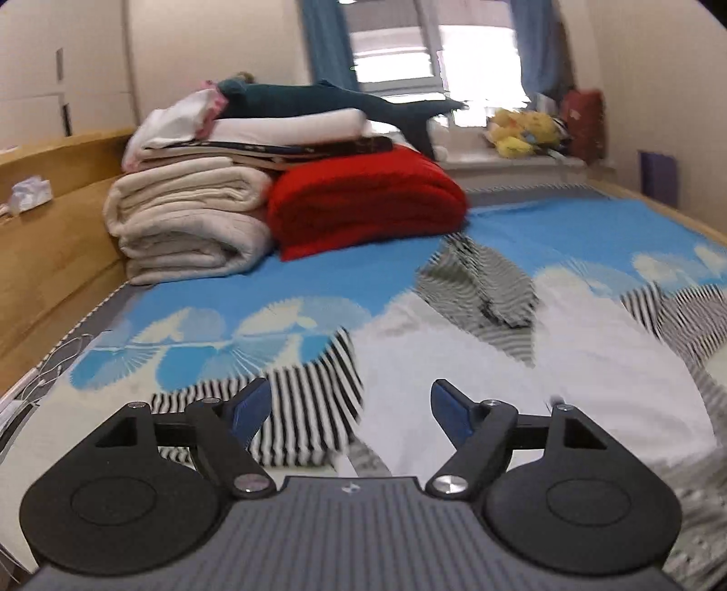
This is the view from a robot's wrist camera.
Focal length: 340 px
quick check: the small garment near <523, 386> or the spot at pixel <255, 114> closer to cam? Return JSON.

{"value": "small garment near <523, 386>"}

Assess if the bed near <568, 237> is at a larger distance from the camera than the spot at pixel <102, 222>. Return JSON.

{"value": false}

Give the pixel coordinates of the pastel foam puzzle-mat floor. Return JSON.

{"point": null}

